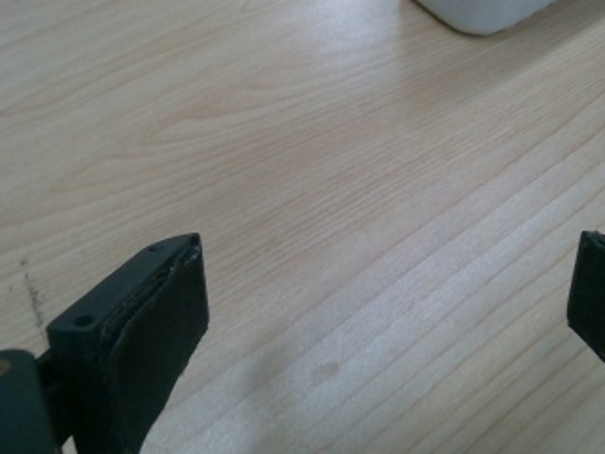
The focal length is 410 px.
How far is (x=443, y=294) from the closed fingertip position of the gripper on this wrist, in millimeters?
46

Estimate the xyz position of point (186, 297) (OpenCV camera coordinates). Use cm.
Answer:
(-2.4, 1.5, 8.8)

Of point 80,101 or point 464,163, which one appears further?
point 80,101

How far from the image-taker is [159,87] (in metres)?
0.198

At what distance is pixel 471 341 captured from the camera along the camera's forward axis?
0.428 feet

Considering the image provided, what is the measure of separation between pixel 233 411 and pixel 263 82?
14.0cm

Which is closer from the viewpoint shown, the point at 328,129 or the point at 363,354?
the point at 363,354

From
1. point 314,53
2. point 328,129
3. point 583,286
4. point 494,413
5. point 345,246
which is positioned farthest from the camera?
point 314,53

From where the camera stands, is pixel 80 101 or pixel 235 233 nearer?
pixel 235 233

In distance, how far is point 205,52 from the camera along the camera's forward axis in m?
0.207

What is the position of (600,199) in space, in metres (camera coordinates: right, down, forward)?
(0.115, -0.011, 0.148)

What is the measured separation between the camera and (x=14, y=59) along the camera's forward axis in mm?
217

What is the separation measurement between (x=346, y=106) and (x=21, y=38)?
0.573ft

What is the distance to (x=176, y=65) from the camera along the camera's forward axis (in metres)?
0.205

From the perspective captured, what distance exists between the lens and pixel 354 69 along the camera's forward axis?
0.629 feet

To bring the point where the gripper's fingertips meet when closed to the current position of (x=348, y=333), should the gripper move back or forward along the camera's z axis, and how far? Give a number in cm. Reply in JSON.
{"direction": "forward", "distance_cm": 2.6}

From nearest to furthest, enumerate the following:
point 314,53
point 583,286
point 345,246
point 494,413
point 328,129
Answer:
point 583,286 → point 494,413 → point 345,246 → point 328,129 → point 314,53

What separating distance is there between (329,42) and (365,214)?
0.098 meters

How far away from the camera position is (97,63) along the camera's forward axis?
21.0cm

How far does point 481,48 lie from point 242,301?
161 mm

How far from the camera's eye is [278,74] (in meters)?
0.195

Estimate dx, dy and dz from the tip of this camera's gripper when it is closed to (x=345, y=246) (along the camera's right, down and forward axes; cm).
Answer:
(-0.5, 0.5, 4.1)

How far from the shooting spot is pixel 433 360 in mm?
129

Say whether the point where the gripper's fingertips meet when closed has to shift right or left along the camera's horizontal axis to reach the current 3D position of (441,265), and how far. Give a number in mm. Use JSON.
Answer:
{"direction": "right", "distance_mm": 29}

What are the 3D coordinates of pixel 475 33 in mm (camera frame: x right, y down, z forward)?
(84, -94, 191)

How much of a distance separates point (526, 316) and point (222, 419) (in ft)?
0.342

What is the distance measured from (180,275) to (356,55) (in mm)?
152
